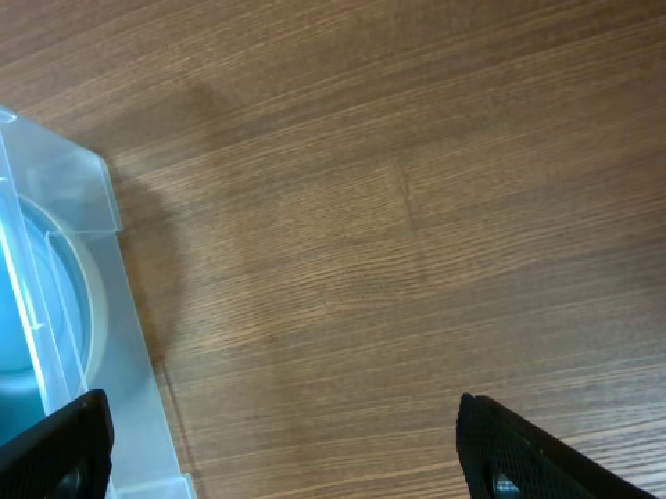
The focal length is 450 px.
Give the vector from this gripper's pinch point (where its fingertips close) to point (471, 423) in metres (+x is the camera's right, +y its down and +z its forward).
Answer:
(0.036, 0.001, -0.001)

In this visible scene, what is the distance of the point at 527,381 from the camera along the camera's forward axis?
32.2 cm

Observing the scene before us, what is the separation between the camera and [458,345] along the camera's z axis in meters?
0.327

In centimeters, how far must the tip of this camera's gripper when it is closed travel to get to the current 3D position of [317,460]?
27.4

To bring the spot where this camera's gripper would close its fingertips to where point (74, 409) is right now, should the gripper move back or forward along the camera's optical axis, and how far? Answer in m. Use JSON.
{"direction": "back", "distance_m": 0.018}

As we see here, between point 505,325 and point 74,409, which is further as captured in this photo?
point 505,325

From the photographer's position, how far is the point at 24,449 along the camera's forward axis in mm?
62

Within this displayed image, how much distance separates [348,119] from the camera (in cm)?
33.4

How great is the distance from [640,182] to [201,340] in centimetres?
32.9

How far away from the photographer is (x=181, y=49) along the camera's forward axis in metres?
0.348

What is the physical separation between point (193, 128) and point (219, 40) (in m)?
0.071

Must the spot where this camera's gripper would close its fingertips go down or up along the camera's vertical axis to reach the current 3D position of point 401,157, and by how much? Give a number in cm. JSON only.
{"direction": "up", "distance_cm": 10.1}

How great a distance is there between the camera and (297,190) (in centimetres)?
33.8

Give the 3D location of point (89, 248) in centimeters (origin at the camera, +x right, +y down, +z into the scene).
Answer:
(-17.5, -0.1, 30.9)

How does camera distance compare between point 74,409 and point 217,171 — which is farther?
point 217,171

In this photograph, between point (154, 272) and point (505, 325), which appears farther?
point (154, 272)

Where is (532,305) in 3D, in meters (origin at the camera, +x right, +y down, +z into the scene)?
(0.136, 0.039, 0.321)

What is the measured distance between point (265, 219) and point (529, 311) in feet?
0.651

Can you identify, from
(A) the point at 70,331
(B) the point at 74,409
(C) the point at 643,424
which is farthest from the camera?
(C) the point at 643,424

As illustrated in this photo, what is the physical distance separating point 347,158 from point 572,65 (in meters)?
0.163

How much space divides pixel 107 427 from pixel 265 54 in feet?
1.024

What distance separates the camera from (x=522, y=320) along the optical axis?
0.322 metres

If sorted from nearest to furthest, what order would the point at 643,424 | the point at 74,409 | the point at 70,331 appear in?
1. the point at 74,409
2. the point at 70,331
3. the point at 643,424

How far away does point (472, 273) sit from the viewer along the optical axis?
0.325m

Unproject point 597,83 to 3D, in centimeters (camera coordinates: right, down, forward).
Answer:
(17.7, -11.2, 31.6)

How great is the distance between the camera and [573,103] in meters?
0.317

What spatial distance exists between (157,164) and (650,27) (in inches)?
14.17
